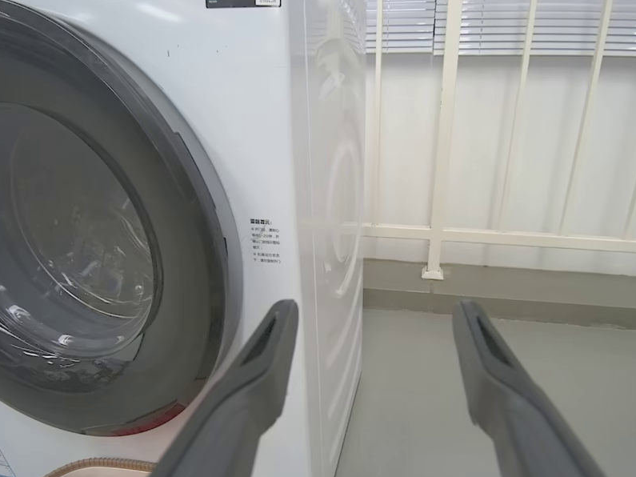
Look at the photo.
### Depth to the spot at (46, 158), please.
approx. 19.0 inches

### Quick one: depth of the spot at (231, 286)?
approx. 16.3 inches

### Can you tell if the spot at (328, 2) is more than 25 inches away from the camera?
nope

